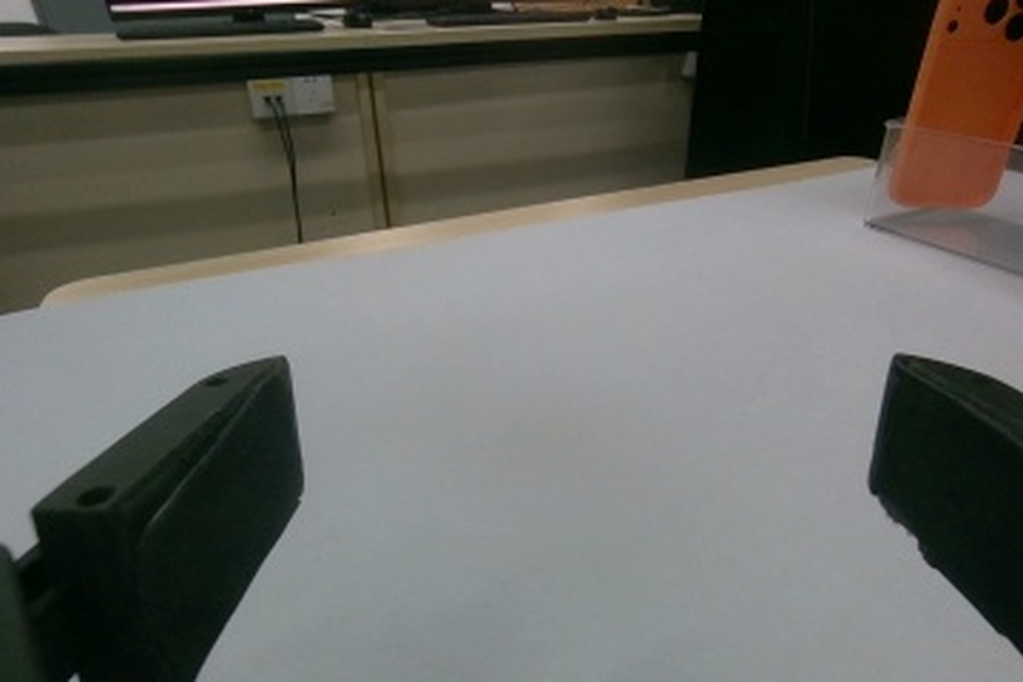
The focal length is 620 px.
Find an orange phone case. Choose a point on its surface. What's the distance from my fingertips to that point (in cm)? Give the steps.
Where the fingertips would meet: at (576, 381), depth ~ 11.4 cm
Orange phone case: at (984, 49), depth ~ 40.7 cm
Forward = object depth - fingertip depth = 40.7 - 11.4 = 29.3 cm
Right of the fingertips ~ 29.6 cm
Down from the fingertips ~ -20.1 cm
Distance = sqrt(forward**2 + right**2 + down**2) = sqrt(29.3**2 + 29.6**2 + (-20.1)**2) = 46.2 cm
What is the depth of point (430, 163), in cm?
153.4
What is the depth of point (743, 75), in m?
1.342
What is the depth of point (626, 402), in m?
0.270
